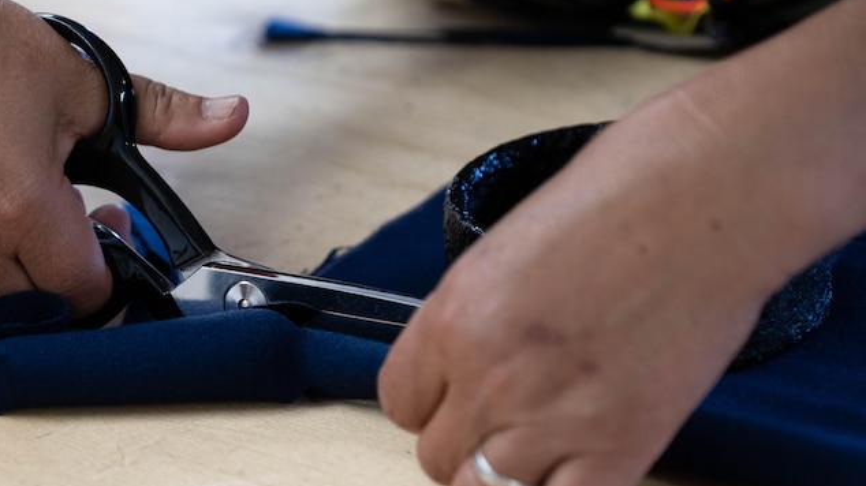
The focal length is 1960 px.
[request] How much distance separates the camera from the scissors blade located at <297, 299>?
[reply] 64.0 cm
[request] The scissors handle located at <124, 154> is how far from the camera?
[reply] 67.0 cm
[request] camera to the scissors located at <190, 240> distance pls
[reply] 66.0 cm
